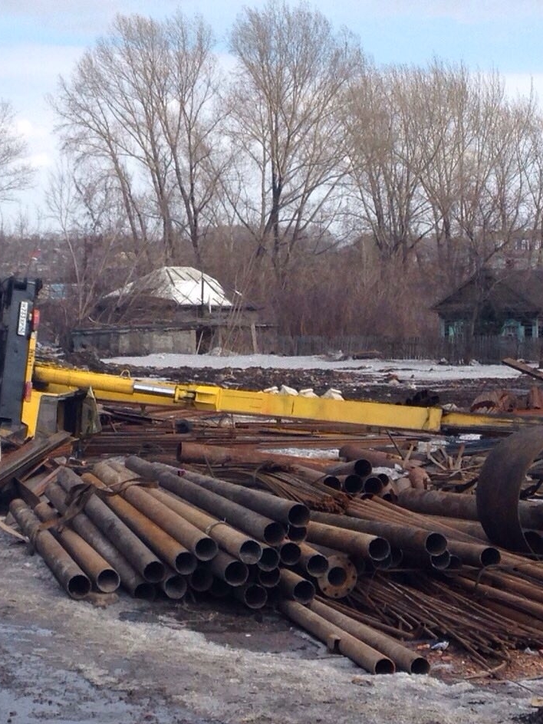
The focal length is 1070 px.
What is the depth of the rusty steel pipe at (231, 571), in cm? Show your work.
Endpoints: (210, 560), (246, 581)
Physical span ~ 27.6 cm
Span in pixels = sqrt((246 - 210)**2 + (581 - 560)**2) = 42 px
Distance = focal length * physical span / span in pixels = 1070 * 27.6 / 42 = 703.1 cm
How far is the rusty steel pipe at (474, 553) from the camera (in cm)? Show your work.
Endpoints: (447, 549), (500, 559)
Physical span ~ 35.9 cm
Span in pixels = sqrt((500 - 447)**2 + (559 - 549)**2) = 54 px
Distance = focal length * physical span / span in pixels = 1070 * 35.9 / 54 = 711.4 cm
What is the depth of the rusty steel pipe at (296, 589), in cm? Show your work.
Endpoints: (279, 576), (315, 596)
Physical span ~ 27.3 cm
Span in pixels = sqrt((315 - 279)**2 + (596 - 576)**2) = 41 px
Distance = focal length * physical span / span in pixels = 1070 * 27.3 / 41 = 712.5 cm
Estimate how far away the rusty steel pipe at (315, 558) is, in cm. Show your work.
Endpoints: (298, 545), (329, 567)
Physical span ~ 25.4 cm
Span in pixels = sqrt((329 - 298)**2 + (567 - 545)**2) = 38 px
Distance = focal length * physical span / span in pixels = 1070 * 25.4 / 38 = 715.2 cm
